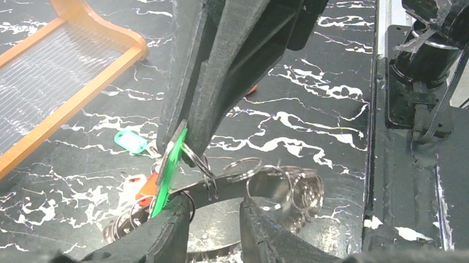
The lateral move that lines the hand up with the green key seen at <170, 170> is 1.5 cm left.
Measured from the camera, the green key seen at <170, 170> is 10.8 cm away.
